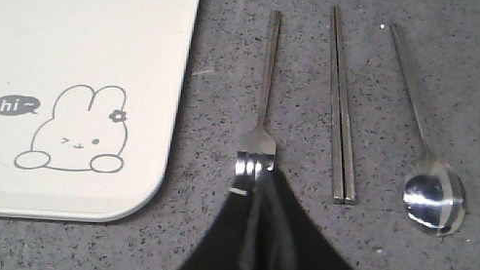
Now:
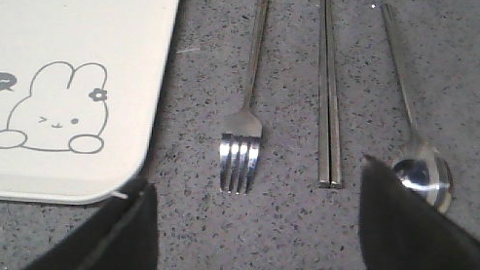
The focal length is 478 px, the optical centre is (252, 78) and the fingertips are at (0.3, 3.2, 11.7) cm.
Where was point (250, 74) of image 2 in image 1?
[263, 94]
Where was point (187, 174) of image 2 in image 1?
[204, 192]
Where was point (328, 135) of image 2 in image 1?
[341, 151]
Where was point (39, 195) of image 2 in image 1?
[62, 213]
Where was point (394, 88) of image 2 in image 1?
[405, 105]
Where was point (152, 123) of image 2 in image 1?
[169, 142]
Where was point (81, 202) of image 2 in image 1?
[102, 219]
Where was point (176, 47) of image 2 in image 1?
[192, 69]
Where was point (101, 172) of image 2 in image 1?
[121, 190]
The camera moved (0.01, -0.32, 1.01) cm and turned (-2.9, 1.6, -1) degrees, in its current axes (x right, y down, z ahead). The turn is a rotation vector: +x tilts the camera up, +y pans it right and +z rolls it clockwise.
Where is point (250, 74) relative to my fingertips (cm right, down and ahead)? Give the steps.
Match in image 1: (263, 94)
Lens distortion: small
With the camera's turn undone = (263, 94) rotated by (2.9, -1.6, 1) degrees = (250, 70)
Disparity in y = 70 - 74 = -4 px, too small to triangulate
Depth by eye ≈ 33.7 cm
Right of the camera = (x - centre x) * depth / focal length = (250 - 252) * 33.7 / 478 = -0.1 cm
Down from the camera = (y - centre y) * depth / focal length = (74 - 78) * 33.7 / 478 = -0.3 cm
Offset = (right, down, depth) - fingertips = (-0.1, -0.3, 33.7) - (0.3, 3.2, 11.7) = (-0.4, -3.5, 22.0) cm
Between the fingers? no
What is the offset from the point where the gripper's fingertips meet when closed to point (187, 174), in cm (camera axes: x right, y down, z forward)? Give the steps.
Match in image 1: (204, 192)
Lens distortion: small
With the camera's turn undone = (204, 192) rotated by (2.9, -1.6, 1) degrees = (189, 166)
Disparity in y = 166 - 174 = -8 px, too small to triangulate
Depth by eye ≈ 28.7 cm
Right of the camera = (x - centre x) * depth / focal length = (187 - 252) * 28.7 / 478 = -3.9 cm
Down from the camera = (y - centre y) * depth / focal length = (174 - 78) * 28.7 / 478 = 5.8 cm
Offset = (right, down, depth) - fingertips = (-3.9, 5.8, 28.7) - (0.3, 3.2, 11.7) = (-4.2, 2.6, 17.0) cm
Between the fingers? no
